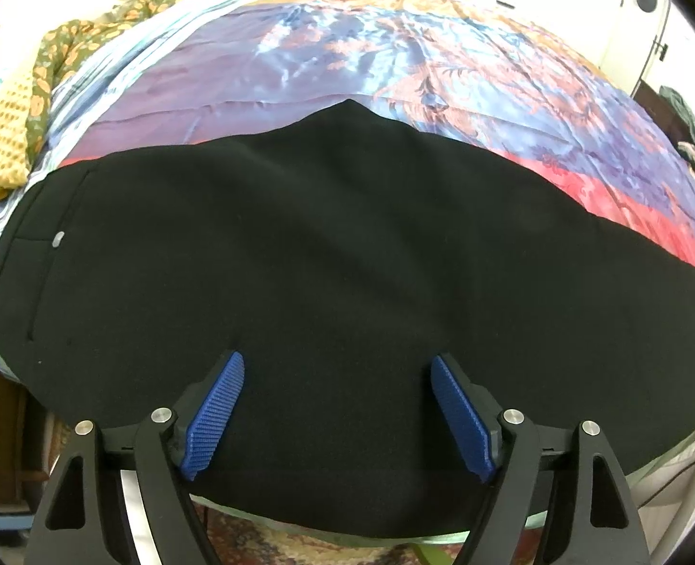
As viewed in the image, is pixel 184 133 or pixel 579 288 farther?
pixel 184 133

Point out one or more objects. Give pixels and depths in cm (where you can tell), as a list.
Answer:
- yellow-green patterned cloth (9, 152)
- shiny satin bedspread (387, 57): 30.4 cm
- small silver button (57, 239)

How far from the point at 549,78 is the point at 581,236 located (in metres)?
0.44

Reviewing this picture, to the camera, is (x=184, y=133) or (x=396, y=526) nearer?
(x=396, y=526)

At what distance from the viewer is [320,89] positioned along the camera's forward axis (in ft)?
0.84

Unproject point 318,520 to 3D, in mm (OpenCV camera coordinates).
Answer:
(-10, 92, 86)

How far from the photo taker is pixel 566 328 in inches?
5.08

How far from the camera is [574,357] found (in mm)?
122

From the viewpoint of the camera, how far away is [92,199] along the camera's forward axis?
127 mm

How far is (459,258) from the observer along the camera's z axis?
142 mm

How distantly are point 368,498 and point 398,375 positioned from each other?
53mm

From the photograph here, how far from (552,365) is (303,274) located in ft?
0.44

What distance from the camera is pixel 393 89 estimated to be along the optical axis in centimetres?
26.0

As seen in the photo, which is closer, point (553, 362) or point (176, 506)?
point (176, 506)

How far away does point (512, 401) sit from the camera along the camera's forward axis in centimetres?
11.4

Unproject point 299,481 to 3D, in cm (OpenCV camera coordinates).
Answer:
(-1.7, 7.6, 9.3)

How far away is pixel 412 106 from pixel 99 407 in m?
0.33

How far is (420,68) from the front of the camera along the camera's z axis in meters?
0.29
